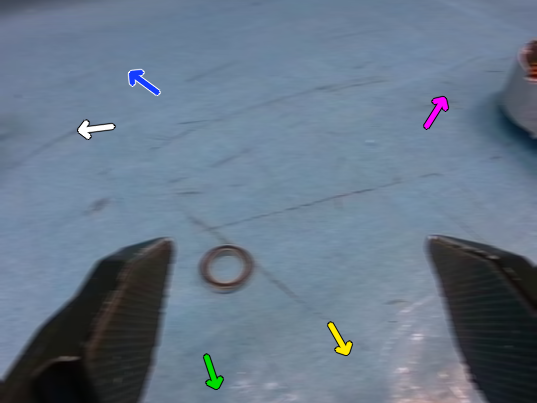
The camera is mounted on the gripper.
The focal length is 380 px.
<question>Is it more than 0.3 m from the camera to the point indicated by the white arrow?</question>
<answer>no</answer>
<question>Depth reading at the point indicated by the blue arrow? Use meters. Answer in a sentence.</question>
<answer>The z-distance from the camera to the point indicated by the blue arrow is 0.266 m.</answer>
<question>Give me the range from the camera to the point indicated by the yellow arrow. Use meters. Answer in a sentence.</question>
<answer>The distance from the camera to the point indicated by the yellow arrow is 0.128 m.</answer>
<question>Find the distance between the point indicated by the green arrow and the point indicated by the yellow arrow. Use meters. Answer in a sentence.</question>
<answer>Measured in 3D, the distance from the point indicated by the green arrow to the point indicated by the yellow arrow is 0.045 m.</answer>
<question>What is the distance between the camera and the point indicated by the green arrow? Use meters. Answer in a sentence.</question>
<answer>Along the camera's viewing axis, the point indicated by the green arrow is 0.121 m out.</answer>
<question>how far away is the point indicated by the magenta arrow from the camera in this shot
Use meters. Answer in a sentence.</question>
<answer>Looking through the camera, the point indicated by the magenta arrow is about 0.234 m away.</answer>
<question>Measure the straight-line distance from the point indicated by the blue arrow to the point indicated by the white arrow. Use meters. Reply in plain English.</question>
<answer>Straight-line distance, the point indicated by the blue arrow to the point indicated by the white arrow: 0.067 m.</answer>
